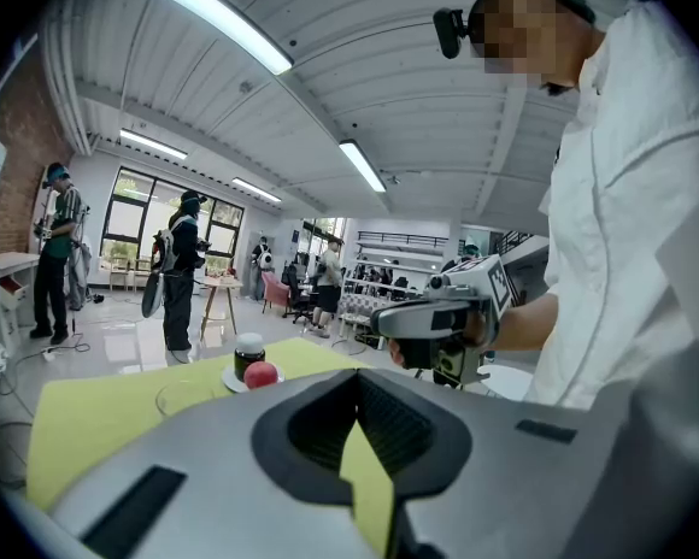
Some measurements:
The distance between the lens and point (250,375) is 0.29 metres.
From where the picture was taken, point (512,239) is about 4.93 metres away.
From where the picture was taken, point (325,117) is about 1.52 metres away.
Point (385,316) lies at roughly 0.16 metres from the camera.
Measured from the camera, point (356,158) is 1.84 metres away.
Between point (385,316) and point (356,158), the distance is 2.20 metres.
